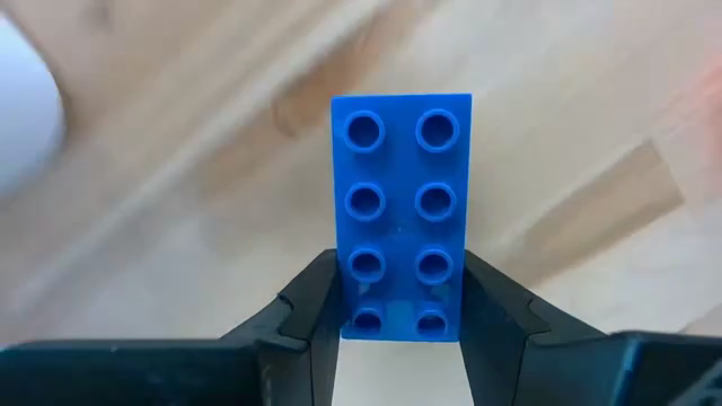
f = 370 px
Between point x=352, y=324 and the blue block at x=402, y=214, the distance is 31 millimetres.
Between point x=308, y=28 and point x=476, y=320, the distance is 96 millimetres.
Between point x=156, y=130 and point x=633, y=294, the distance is 187 millimetres.
